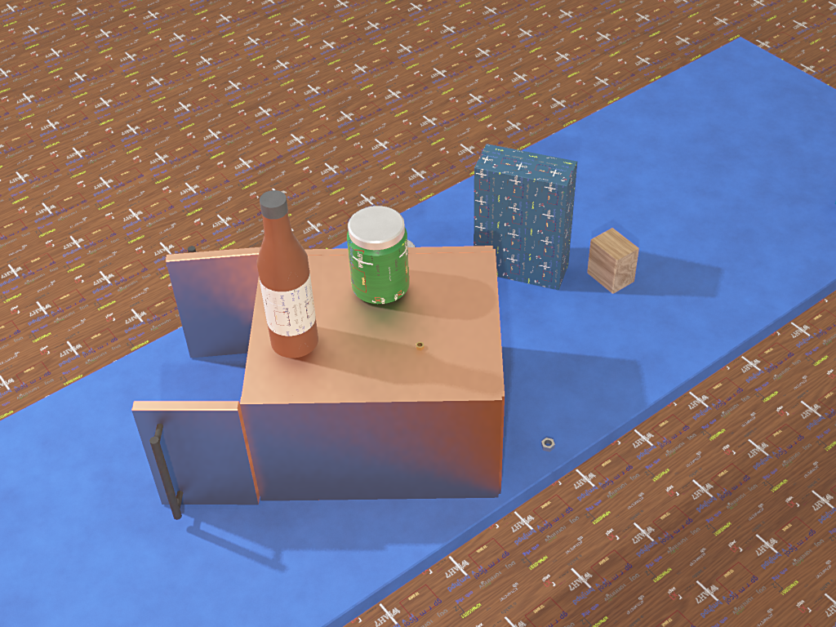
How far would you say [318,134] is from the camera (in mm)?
3377

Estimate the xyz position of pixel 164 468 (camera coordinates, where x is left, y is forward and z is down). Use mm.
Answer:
(308, 1412, 188)

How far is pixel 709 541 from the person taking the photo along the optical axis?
93.57 inches

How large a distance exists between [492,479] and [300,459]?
24.8cm

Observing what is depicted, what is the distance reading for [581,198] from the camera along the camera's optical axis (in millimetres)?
1937

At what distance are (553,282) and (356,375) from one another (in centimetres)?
47.6

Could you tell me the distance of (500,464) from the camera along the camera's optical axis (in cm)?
147.9

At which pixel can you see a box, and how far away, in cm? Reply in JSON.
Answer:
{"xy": [525, 213], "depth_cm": 170.1}

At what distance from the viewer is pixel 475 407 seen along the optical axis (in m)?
1.390

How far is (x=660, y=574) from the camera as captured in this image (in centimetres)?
232.7

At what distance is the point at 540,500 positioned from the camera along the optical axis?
245.9cm

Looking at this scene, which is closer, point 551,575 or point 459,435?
point 459,435

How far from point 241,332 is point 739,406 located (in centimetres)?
137.5

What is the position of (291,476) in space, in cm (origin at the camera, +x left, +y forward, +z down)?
(16.2, 149.0, 20.9)

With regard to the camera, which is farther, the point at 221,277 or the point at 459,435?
the point at 221,277

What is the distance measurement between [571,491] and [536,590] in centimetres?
25.4

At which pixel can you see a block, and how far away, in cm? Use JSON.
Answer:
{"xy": [612, 260], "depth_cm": 173.9}

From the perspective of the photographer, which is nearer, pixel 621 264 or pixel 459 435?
pixel 459 435

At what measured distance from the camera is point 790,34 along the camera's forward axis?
12.038 feet
